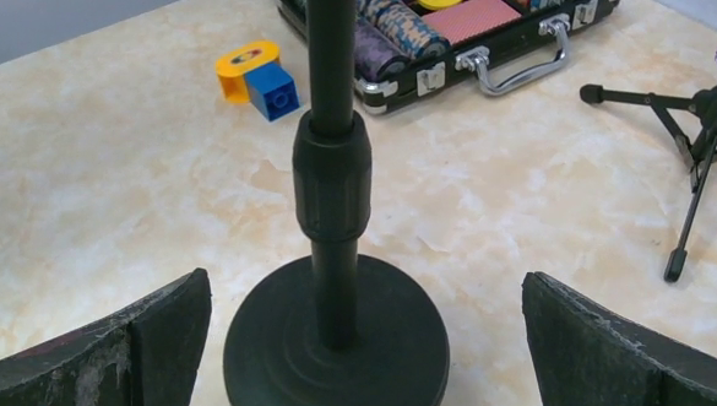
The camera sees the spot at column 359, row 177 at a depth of 6.1 in.
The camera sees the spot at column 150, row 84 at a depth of 21.0 in.
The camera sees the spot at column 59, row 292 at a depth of 15.0 in.
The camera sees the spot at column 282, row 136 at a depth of 18.4 in.
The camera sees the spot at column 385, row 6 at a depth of 20.0 in.
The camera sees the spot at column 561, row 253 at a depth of 14.4 in.
